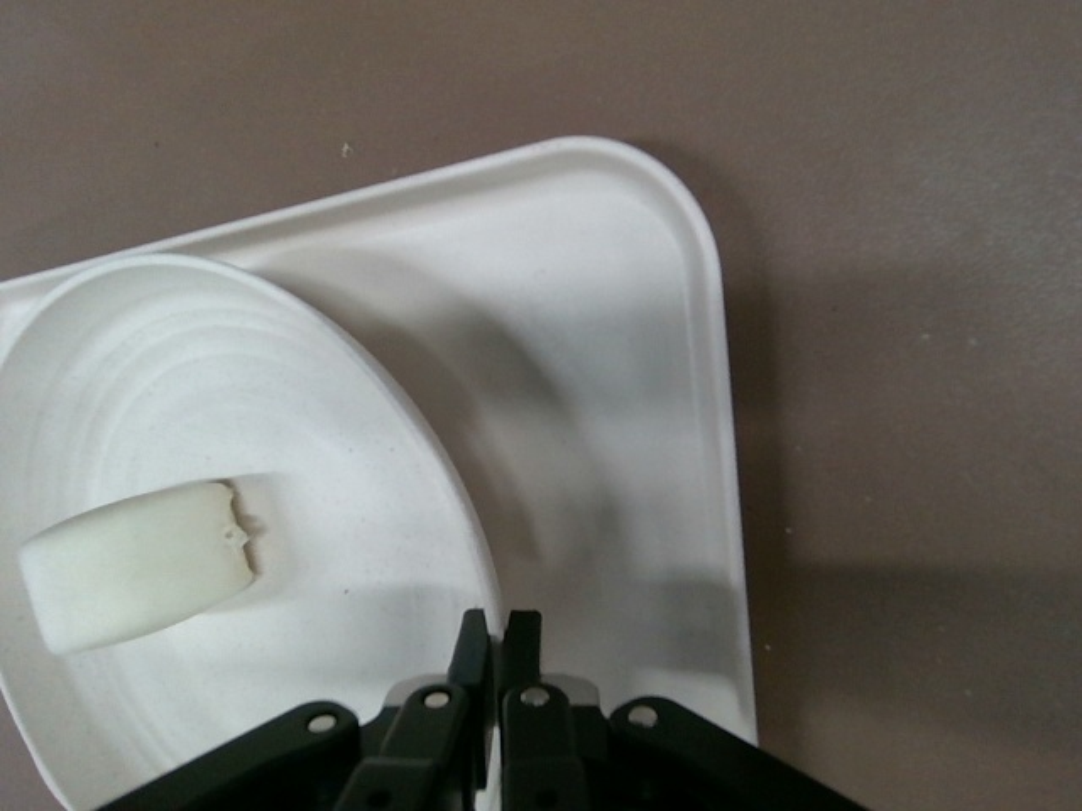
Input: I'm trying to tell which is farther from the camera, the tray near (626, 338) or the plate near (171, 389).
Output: the plate
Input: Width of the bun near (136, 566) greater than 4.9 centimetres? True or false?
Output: false
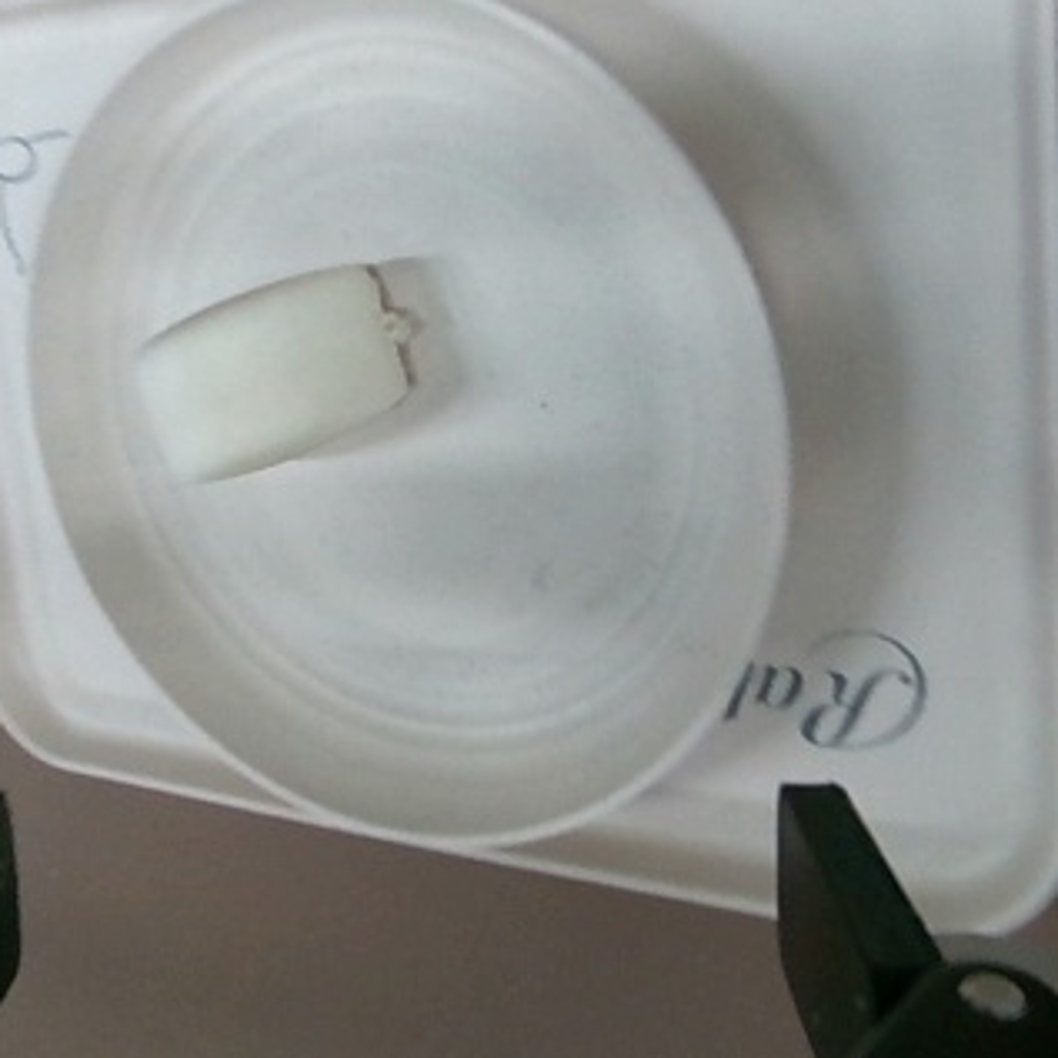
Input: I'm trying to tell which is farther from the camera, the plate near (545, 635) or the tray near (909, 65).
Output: the plate
